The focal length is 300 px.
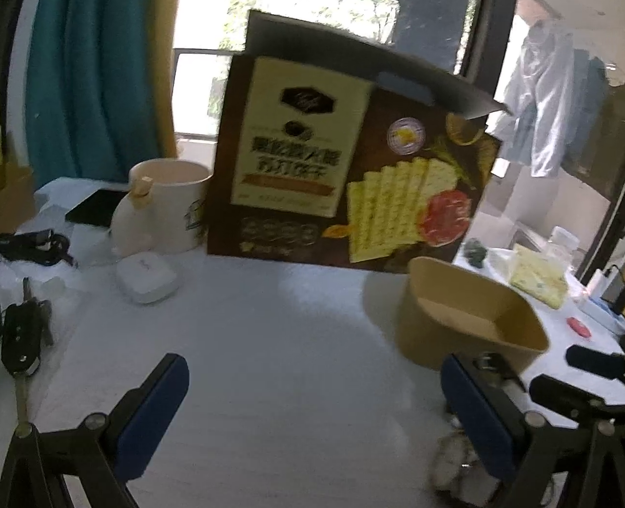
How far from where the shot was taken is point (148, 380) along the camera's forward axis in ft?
0.264

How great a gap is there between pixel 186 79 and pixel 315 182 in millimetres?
1903

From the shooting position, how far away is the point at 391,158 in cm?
29.3

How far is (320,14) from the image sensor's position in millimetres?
981

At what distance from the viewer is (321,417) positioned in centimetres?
18.5

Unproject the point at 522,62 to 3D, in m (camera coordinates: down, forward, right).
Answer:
(-1.036, 1.044, 1.105)

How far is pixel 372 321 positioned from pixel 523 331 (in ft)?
0.601

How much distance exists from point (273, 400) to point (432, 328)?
136mm

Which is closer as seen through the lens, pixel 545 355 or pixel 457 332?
pixel 457 332

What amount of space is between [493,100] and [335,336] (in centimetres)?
32.2

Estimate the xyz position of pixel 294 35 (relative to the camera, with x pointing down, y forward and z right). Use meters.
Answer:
(-0.211, 0.234, -0.017)

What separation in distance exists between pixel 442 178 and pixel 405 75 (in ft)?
0.411

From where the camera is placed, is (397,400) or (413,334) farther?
(413,334)

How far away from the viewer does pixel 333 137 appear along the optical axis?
0.272 metres

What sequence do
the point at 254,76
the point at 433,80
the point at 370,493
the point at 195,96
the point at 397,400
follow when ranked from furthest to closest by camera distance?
the point at 195,96
the point at 433,80
the point at 254,76
the point at 397,400
the point at 370,493

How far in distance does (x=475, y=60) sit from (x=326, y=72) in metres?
0.464

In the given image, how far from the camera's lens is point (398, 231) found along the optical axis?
0.345 meters

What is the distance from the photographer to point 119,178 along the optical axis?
1.350ft

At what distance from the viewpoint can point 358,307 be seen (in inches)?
11.86

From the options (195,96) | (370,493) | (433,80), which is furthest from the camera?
(195,96)

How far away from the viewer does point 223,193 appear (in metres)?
0.286

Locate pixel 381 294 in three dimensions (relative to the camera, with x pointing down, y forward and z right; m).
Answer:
(0.046, 0.331, 0.078)

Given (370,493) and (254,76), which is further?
(254,76)
